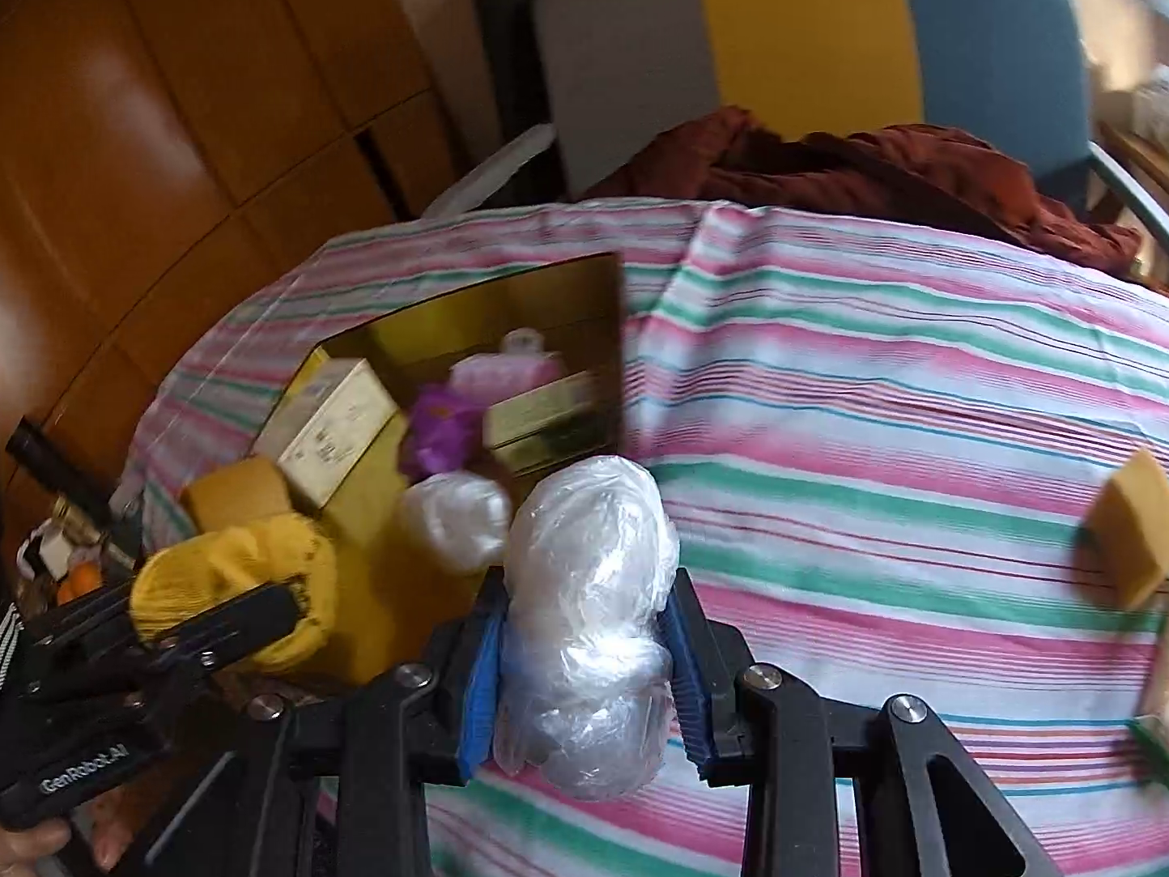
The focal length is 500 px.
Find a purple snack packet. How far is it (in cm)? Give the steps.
Location: (444, 433)
Edges: (408, 428), (477, 448)
Apparent size = sqrt((477 - 408)^2 + (448 - 428)^2) = 72 px
True size ≈ 4.4 cm
Depth = focal length * true size / apparent size = 500 * 4.4 / 72 = 30.6 cm
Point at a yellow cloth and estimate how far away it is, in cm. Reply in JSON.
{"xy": [201, 572], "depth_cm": 13.9}
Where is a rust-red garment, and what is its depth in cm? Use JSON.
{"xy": [911, 173], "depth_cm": 37.6}
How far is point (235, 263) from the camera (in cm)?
82.3
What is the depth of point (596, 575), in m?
0.099
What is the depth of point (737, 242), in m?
0.390
